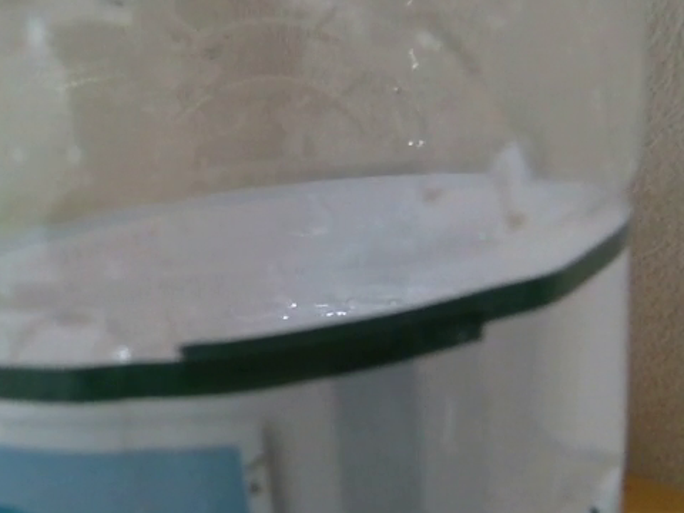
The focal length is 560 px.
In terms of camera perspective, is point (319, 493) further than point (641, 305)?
No

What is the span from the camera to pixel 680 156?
0.069m

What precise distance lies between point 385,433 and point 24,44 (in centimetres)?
9.1

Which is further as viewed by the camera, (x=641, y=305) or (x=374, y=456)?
(x=641, y=305)

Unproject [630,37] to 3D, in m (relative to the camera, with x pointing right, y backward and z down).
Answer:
(0.033, -0.067, -0.025)

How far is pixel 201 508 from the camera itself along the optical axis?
0.048m

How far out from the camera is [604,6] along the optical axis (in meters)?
0.067

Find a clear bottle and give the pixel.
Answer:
(295, 298)

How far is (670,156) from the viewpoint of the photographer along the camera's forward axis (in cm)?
6.9

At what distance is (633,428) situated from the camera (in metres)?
0.084

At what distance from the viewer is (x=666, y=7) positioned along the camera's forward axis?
64mm

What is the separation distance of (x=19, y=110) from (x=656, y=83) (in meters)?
0.101

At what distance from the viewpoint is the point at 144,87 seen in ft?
0.295

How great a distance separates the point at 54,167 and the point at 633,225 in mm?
94

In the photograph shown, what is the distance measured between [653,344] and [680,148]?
2.7 centimetres

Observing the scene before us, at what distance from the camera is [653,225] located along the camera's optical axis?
0.238 ft

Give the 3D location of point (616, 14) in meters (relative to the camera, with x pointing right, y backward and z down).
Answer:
(0.032, -0.067, -0.028)
